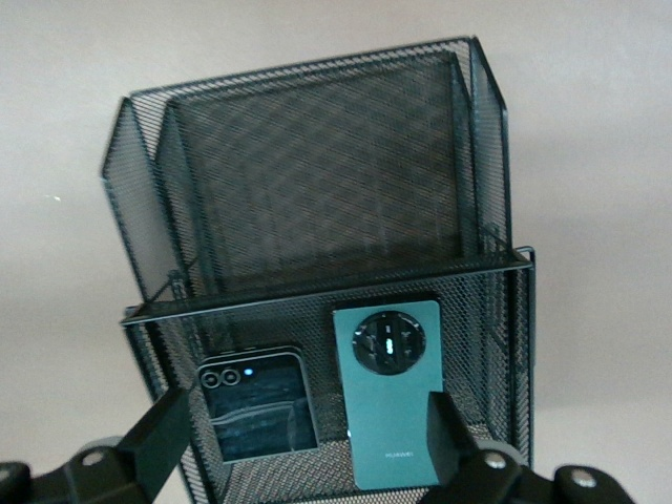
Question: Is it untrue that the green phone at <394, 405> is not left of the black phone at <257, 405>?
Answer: No.

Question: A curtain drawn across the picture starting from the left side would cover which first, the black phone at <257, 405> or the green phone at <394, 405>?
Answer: The black phone.

